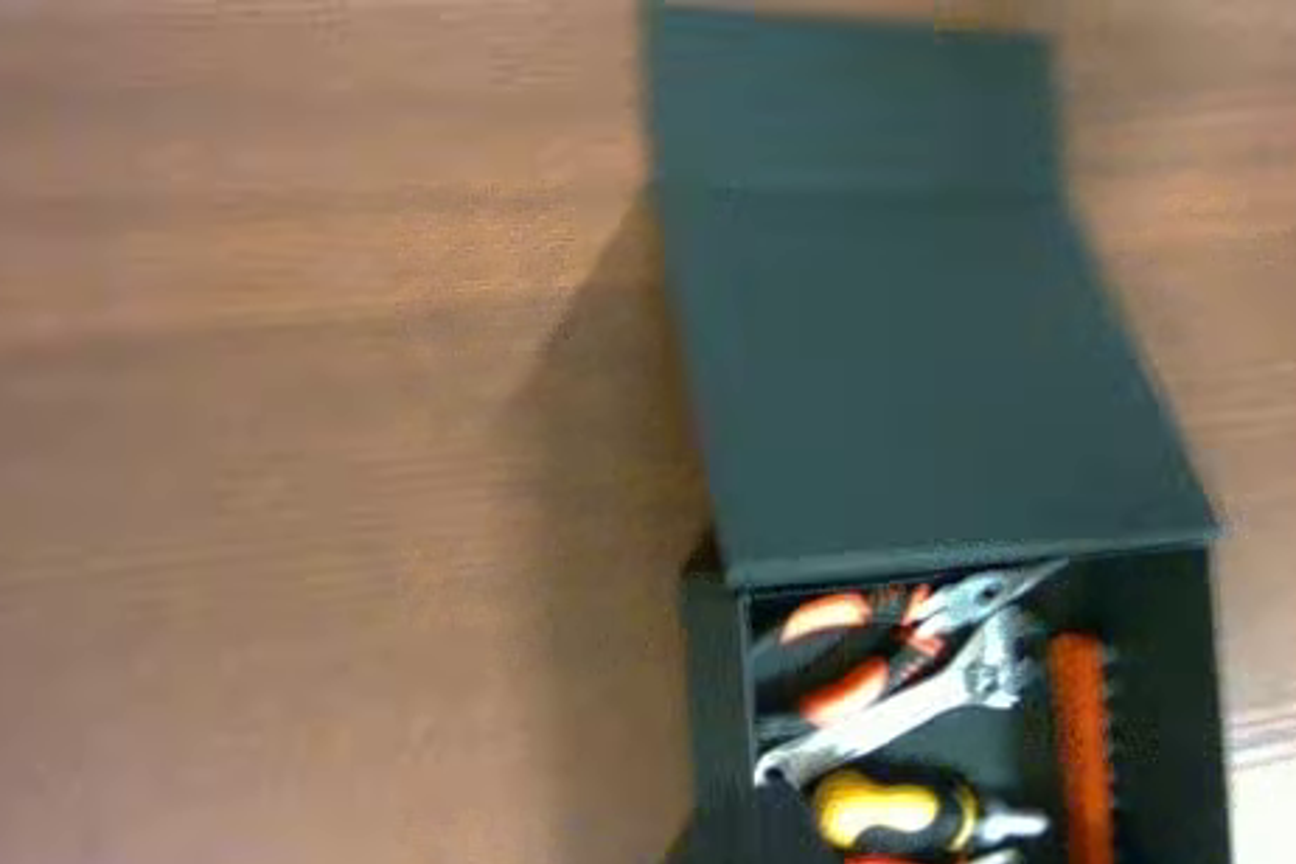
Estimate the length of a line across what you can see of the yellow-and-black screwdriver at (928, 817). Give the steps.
Actual size ~ 3.3 cm
Opposite edges: (926, 854), (932, 779)
Size in the image = sqrt((932 - 926)**2 + (854 - 779)**2) = 75 px
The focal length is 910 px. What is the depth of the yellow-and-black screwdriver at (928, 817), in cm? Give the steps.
Depth = focal length * actual size / size in the image = 910 * 3.3 / 75 = 40.0 cm
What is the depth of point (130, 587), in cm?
32.1
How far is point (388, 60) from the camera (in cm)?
35.3
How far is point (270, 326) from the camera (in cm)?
33.8
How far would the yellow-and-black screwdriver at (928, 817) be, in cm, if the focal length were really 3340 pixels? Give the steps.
Depth = focal length * actual size / size in the image = 3340 * 3.3 / 75 = 147.0 cm
